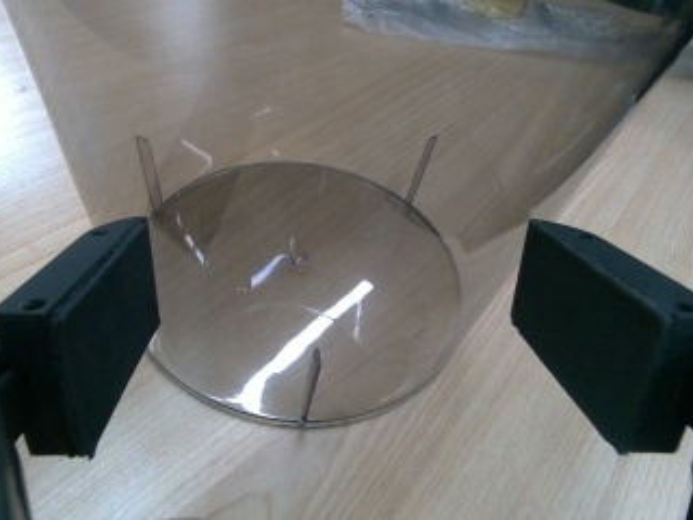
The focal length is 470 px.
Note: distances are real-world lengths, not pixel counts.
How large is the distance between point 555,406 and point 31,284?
0.17 meters

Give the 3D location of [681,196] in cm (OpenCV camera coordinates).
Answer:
(19.1, -3.7, 28.4)

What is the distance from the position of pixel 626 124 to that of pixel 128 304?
357mm

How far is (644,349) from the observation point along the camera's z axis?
74 mm

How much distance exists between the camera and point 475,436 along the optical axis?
161mm

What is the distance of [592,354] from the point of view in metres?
0.09

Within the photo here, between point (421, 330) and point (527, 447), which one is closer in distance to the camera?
point (527, 447)

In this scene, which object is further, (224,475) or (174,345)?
(174,345)

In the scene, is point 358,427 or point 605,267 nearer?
point 605,267

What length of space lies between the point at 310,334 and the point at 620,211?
19.0 cm

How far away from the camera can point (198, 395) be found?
0.15m

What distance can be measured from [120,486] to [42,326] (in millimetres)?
91

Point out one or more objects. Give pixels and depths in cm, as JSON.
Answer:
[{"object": "cylinder", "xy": [306, 284], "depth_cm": 19.4}]

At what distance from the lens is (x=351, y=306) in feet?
0.62

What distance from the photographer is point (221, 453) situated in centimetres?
14.2

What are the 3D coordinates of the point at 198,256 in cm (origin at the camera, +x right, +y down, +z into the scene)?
(-6.3, -0.1, 19.5)

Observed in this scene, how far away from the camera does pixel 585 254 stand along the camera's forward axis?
0.09 meters

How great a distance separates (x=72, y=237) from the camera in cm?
19.1
